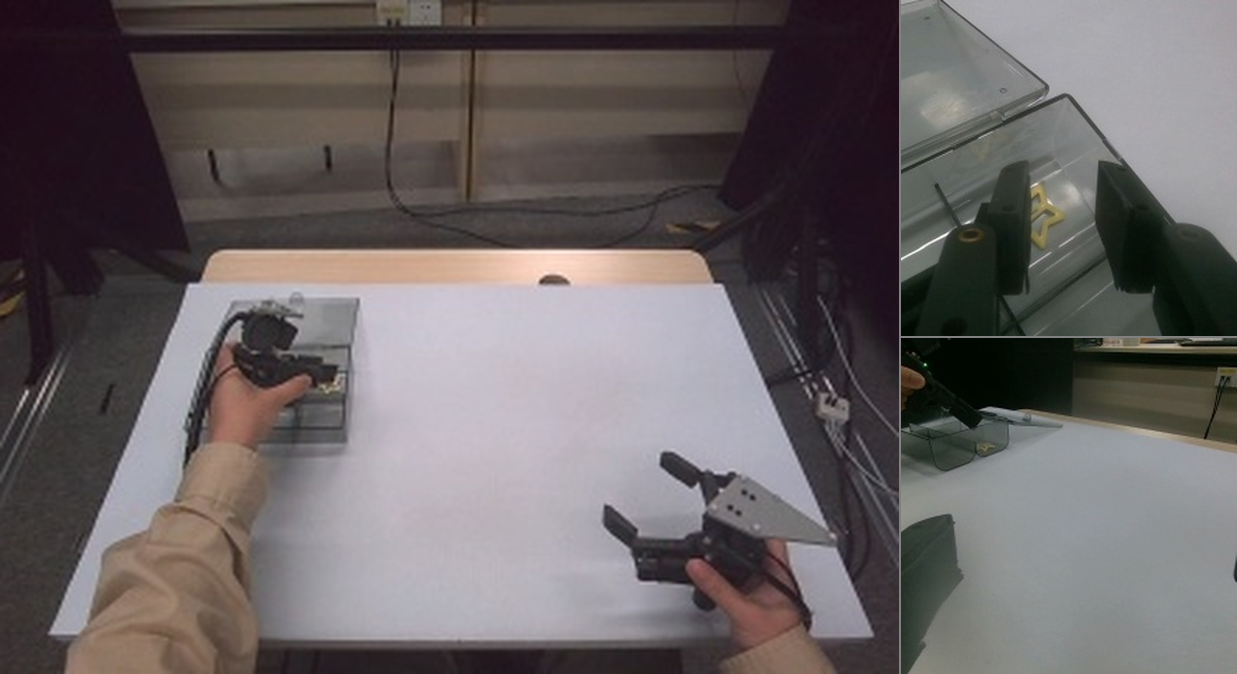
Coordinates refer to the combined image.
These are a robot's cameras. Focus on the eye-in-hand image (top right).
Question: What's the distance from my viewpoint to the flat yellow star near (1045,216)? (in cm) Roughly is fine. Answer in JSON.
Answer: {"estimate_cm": 14}

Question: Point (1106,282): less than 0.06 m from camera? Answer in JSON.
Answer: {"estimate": false}

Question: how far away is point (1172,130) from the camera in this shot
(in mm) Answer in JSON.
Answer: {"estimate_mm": 189}

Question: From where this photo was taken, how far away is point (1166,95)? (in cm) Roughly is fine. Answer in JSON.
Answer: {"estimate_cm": 20}

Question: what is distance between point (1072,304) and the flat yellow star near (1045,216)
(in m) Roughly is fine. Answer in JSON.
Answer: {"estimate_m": 0.04}

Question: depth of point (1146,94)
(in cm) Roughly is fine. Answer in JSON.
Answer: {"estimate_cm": 20}

